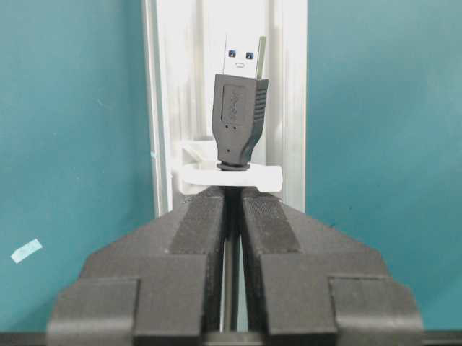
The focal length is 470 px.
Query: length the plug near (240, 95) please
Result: 3.7 cm
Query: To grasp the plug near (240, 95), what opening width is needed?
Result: 1.4 cm
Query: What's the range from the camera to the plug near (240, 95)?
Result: 12.7 cm
